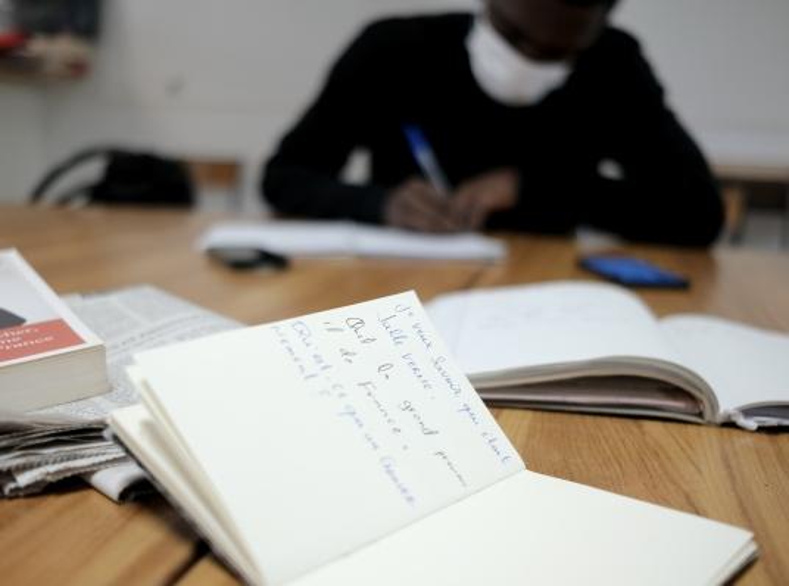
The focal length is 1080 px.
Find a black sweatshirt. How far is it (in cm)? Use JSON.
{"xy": [501, 137], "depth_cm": 137.2}
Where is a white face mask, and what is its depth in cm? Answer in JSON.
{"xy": [510, 68], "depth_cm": 125.0}
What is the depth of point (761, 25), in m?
1.831
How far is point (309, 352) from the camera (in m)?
0.659
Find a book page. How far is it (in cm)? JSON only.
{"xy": [546, 326], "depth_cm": 80.3}
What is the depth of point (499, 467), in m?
0.672
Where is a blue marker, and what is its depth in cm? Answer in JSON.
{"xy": [426, 158], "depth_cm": 137.8}
